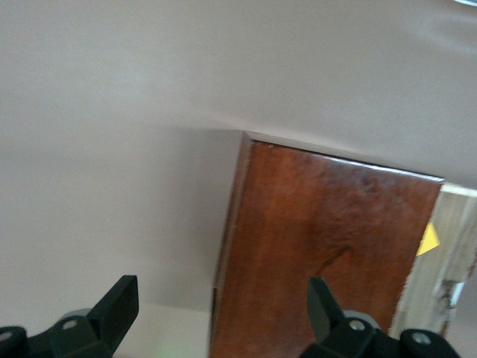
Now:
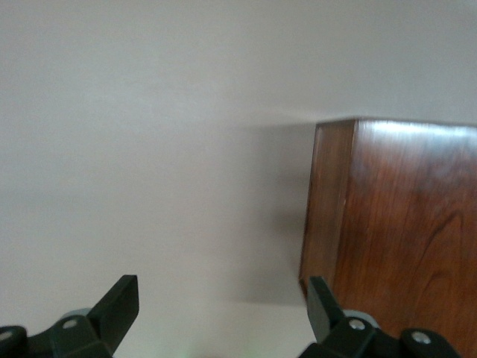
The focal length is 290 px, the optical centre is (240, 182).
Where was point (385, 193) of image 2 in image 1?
[277, 221]
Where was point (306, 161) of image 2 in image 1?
[231, 169]
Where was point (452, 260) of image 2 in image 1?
[339, 292]
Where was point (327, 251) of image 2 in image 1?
[223, 270]
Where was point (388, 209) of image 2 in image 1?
[279, 238]
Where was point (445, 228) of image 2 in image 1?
[335, 261]
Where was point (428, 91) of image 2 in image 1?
[361, 111]
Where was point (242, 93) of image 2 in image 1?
[168, 91]
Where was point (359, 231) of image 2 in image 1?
[248, 256]
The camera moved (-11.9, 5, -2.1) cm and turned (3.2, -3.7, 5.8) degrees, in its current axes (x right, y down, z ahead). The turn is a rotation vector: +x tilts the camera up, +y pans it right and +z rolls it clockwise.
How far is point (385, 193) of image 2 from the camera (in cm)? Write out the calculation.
In image 1: (277, 221)
Lens distortion: small
With the camera's turn undone = (277, 221) rotated by (-3.2, 3.7, -5.8) degrees = (301, 233)
Parallax in x = 301 - 385 = -84 px
Pixels from centre = 301 - 240 = 61 px
Depth = (focal length * move right - pixels from centre * move ahead) / parallax = (290 * (-11.9) - 61 * (-2.1)) / (-84) = (-3451 - (-128.1)) / (-84) = -3322.9 / (-84) = 39.6 cm
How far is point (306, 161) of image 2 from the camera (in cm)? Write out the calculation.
In image 1: (231, 169)
Lens distortion: small
With the camera's turn undone = (231, 169) rotated by (-3.2, 3.7, -5.8) degrees = (249, 185)
Parallax in x = 249 - 306 = -57 px
Pixels from centre = 249 - 240 = 9 px
Depth = (focal length * move right - pixels from centre * move ahead) / parallax = (290 * (-11.9) - 9 * (-2.1)) / (-57) = (-3451 - (-18.9)) / (-57) = -3432.1 / (-57) = 60.2 cm
